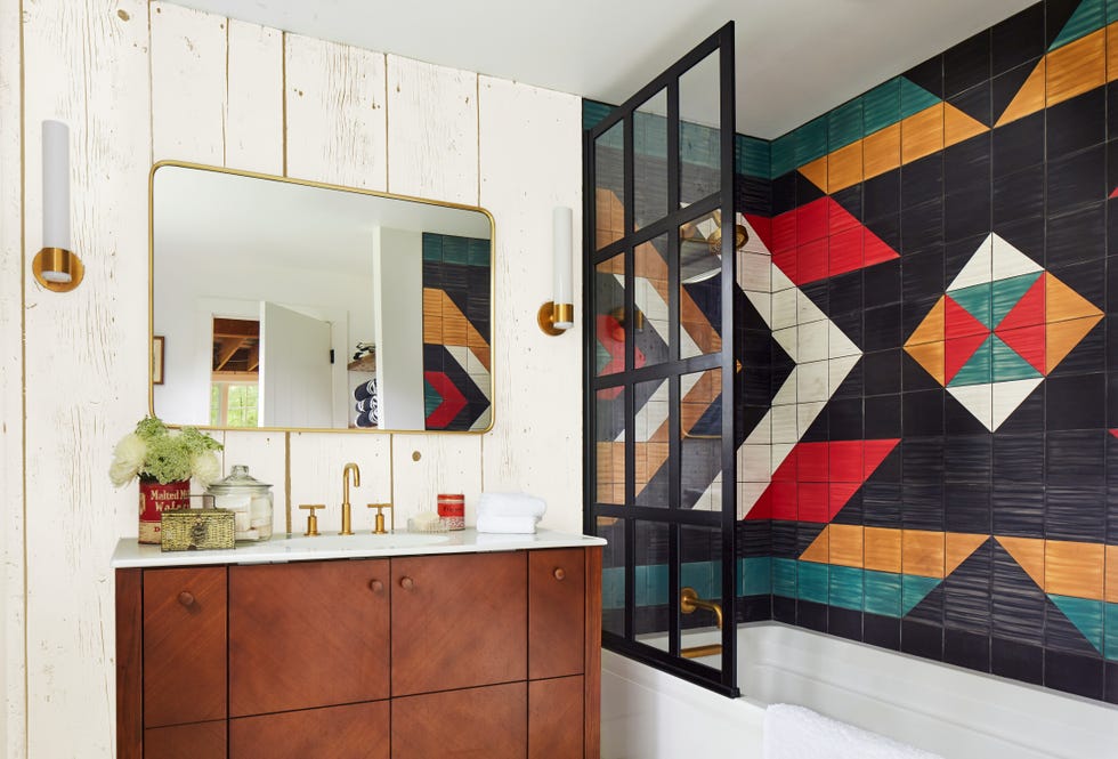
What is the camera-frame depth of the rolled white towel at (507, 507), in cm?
220.1
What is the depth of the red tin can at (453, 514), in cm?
235.7
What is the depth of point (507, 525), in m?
2.180
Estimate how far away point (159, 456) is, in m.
1.887
